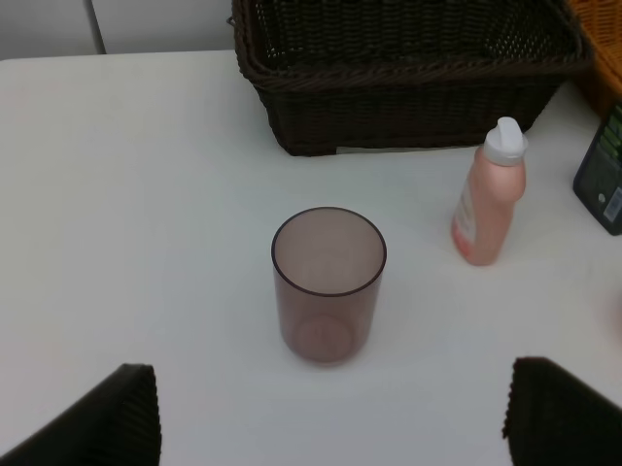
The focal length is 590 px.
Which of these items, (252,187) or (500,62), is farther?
(252,187)

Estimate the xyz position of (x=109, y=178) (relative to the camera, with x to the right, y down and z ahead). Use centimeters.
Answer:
(-17.8, -4.6, 52.7)

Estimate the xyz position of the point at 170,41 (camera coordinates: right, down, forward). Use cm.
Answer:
(-15.9, -21.5, 67.6)

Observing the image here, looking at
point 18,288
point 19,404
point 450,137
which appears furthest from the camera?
point 450,137

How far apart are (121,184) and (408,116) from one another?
25.8cm

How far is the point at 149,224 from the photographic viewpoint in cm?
49.2

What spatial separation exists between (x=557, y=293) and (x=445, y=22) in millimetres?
331

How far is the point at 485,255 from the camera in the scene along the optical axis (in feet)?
1.52

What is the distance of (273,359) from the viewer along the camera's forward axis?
1.359 ft

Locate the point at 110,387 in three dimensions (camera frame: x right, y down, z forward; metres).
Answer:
(-0.035, 0.027, 0.103)

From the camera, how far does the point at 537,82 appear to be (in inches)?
19.41

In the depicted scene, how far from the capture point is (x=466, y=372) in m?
0.41

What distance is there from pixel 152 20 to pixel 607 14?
1.660ft

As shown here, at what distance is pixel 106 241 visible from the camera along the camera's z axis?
0.48m

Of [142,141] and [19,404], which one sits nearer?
[19,404]

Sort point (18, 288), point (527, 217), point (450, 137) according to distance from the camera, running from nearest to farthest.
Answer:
point (18, 288), point (527, 217), point (450, 137)

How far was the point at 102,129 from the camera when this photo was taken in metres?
0.57

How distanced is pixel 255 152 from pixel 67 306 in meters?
0.21

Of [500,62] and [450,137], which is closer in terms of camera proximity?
[500,62]

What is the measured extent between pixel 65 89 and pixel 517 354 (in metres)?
0.49

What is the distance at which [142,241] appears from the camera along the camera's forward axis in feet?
1.57

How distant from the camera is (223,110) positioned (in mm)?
592

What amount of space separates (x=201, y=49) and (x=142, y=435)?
63.7 cm
